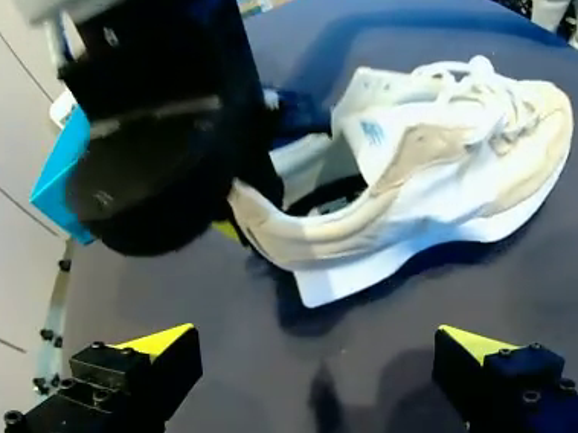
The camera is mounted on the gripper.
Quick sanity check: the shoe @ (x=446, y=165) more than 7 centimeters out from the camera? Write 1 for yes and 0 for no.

1

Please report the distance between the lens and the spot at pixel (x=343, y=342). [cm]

26.1 centimeters

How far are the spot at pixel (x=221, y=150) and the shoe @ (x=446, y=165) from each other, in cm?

14.0 centimeters

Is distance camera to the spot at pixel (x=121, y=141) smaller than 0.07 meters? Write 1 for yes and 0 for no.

0

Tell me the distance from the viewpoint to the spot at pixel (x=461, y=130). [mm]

176 millimeters

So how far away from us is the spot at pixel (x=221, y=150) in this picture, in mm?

110 millimeters

